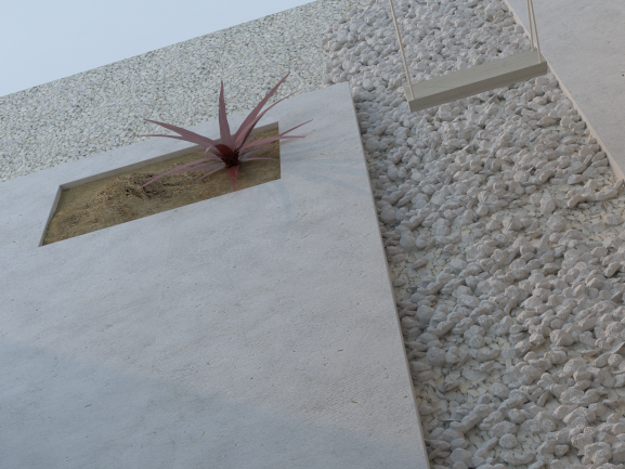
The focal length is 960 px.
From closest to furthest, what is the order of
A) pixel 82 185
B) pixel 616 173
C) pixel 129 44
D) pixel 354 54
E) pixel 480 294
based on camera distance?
pixel 480 294 < pixel 616 173 < pixel 82 185 < pixel 354 54 < pixel 129 44

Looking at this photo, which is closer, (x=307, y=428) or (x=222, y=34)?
(x=307, y=428)

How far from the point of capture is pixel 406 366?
2.60 meters

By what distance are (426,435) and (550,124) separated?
5.63 feet

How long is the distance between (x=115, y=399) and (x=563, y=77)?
2263 mm

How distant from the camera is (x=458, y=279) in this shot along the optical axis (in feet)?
9.89

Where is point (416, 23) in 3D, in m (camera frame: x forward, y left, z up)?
(5.05, -0.53, 1.05)

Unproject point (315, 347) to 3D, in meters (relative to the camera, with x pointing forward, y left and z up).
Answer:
(2.79, -0.01, -0.33)

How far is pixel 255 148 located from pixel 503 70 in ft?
3.66

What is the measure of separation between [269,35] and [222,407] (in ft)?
11.1

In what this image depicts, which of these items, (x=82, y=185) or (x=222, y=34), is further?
(x=222, y=34)

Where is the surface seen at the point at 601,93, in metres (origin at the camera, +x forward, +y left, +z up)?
(3.78, -1.11, 0.53)

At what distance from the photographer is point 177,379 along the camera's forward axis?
2.85 metres

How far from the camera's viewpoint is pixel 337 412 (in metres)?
2.52

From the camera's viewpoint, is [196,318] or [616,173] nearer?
[196,318]

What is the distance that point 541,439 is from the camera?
2376mm

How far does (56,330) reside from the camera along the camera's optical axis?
330cm

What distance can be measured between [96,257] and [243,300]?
820 mm

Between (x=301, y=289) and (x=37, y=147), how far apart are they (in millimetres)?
2609

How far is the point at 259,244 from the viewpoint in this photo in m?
3.41

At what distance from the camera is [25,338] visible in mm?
3318

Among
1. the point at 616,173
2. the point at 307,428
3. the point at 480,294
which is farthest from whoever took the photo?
the point at 616,173

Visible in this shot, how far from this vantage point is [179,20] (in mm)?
8760
